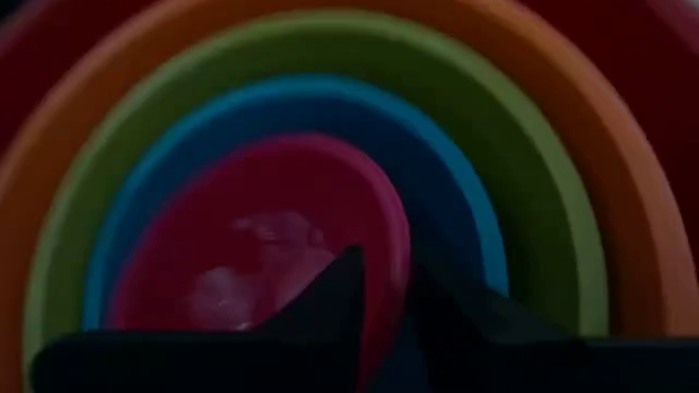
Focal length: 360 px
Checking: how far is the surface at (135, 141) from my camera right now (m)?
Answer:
approx. 0.142 m
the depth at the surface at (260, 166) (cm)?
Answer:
approx. 12.9 cm
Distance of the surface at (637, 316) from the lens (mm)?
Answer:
approx. 92 mm
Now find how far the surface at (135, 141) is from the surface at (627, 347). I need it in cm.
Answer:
approx. 16.1 cm
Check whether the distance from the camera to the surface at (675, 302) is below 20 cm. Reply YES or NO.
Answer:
YES
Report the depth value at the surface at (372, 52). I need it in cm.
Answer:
approx. 13.7 cm
